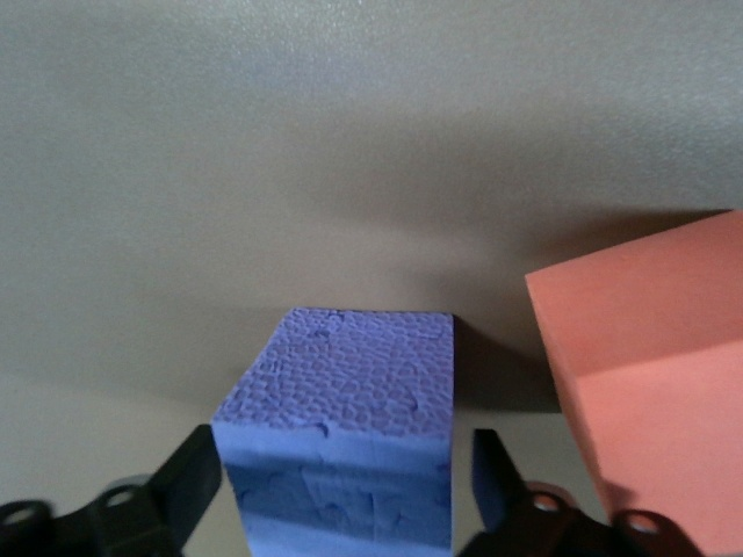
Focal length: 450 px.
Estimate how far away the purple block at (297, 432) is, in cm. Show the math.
Real size ≈ 5.9 cm
Edge pixels: (213, 432), (452, 432)
Size in the image = 452 − 213 = 239 px
Depth = focal length × real size ÷ size in the image = 450 × 5.9 ÷ 239 = 11.1 cm
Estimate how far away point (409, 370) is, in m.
0.128
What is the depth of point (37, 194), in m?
0.157
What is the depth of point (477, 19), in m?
0.120
